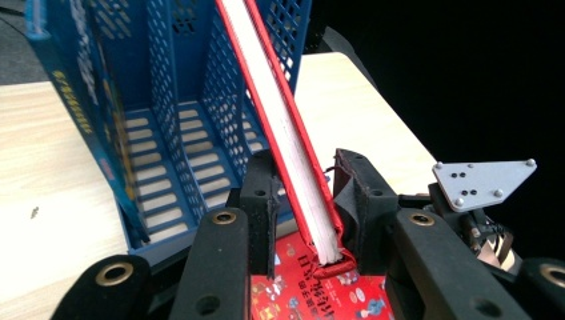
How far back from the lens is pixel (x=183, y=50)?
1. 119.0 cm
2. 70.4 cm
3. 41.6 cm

3.

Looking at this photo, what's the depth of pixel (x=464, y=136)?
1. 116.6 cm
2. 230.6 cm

1.

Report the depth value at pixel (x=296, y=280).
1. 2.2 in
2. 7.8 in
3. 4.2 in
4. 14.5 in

4.

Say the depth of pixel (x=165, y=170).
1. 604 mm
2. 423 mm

2.

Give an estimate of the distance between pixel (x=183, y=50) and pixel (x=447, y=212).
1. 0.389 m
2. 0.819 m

1.

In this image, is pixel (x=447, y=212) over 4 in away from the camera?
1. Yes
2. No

1.

